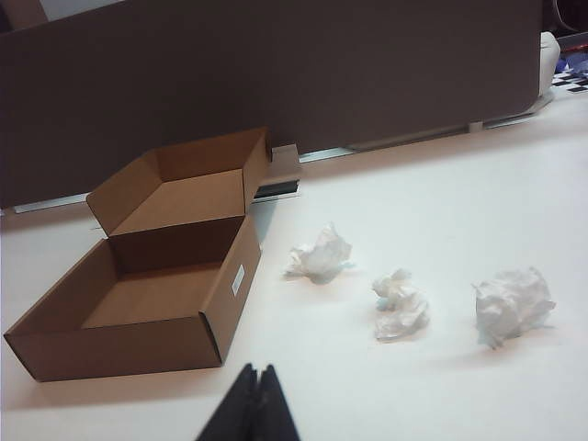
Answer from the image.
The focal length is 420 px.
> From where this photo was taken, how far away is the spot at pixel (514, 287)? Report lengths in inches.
13.5 in
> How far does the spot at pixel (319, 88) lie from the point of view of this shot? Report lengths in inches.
28.6 in
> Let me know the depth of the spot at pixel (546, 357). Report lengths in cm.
31.9 cm
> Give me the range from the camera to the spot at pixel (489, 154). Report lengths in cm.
66.3 cm
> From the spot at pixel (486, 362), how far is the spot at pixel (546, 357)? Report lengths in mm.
43 mm
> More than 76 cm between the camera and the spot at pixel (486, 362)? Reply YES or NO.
NO
